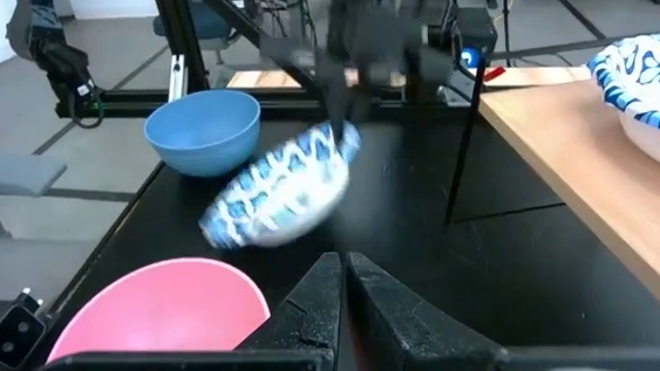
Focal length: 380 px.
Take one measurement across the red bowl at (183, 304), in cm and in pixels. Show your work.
Physical size ~ 13.9 cm
Edge pixels: (78, 312), (265, 301)
Size in the image = sqrt((265 - 78)**2 + (312 - 301)**2) = 187 px
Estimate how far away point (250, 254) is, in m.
0.405
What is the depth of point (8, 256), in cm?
60.9
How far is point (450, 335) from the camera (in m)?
0.063
